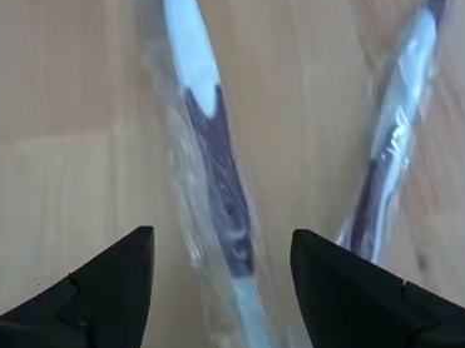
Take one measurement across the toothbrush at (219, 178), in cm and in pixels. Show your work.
Actual size: about 1.1 cm
Edges: (207, 182), (239, 174)
Size in pixels = sqrt((239 - 207)^2 + (182 - 174)^2) = 33 px
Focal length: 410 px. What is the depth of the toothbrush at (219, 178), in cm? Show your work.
Depth = focal length * actual size / size in pixels = 410 * 1.1 / 33 = 13.7 cm
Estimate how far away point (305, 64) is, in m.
0.149
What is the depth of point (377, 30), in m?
0.153
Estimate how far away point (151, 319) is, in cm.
12.6
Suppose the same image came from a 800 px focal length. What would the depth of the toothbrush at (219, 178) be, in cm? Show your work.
Depth = focal length * actual size / size in pixels = 800 * 1.1 / 33 = 26.7 cm
